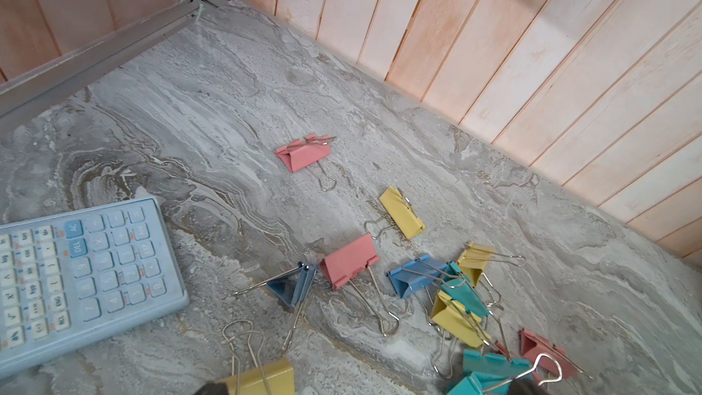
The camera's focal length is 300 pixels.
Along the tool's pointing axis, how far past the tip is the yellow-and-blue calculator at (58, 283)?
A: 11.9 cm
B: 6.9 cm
B
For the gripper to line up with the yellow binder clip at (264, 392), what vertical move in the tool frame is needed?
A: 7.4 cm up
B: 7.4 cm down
B
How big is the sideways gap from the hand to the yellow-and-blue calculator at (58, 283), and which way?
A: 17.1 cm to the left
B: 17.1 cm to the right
A
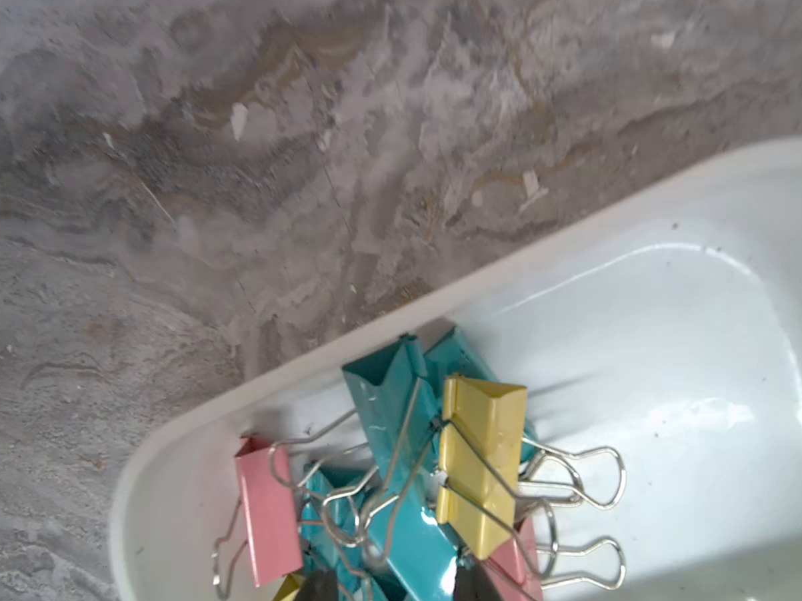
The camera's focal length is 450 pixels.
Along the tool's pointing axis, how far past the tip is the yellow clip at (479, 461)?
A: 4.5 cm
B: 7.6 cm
A
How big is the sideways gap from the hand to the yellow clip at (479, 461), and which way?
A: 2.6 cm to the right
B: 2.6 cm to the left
A
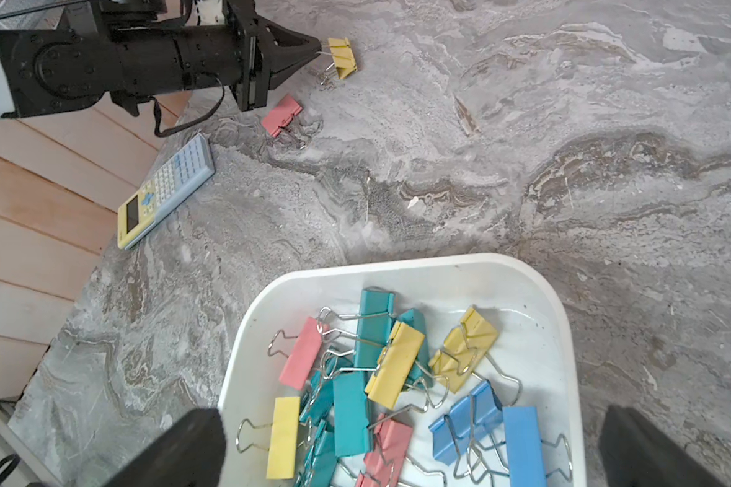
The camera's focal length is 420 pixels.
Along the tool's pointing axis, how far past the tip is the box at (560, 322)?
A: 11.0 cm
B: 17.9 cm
A
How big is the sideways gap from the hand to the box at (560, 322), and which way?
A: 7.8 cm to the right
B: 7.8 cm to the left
A
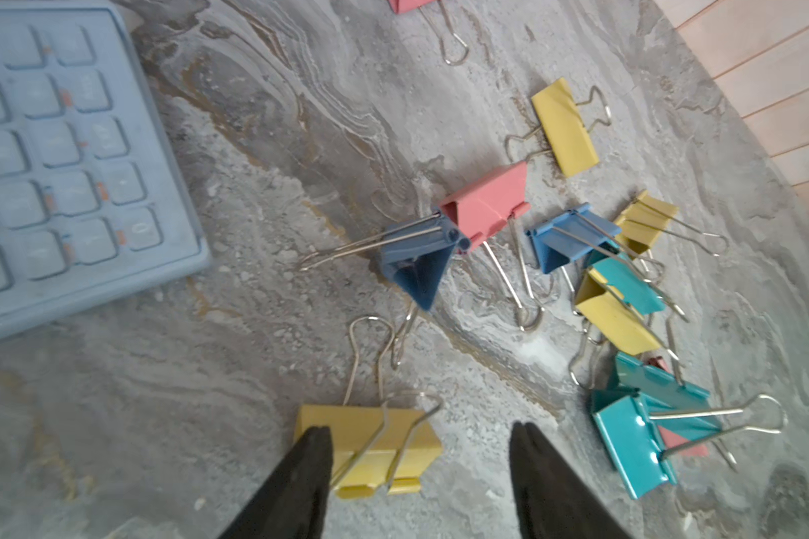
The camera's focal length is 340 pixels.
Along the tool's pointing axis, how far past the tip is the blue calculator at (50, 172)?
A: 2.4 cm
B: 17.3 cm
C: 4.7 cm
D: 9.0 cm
A
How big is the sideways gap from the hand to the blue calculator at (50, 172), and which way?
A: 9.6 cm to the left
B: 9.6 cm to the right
A
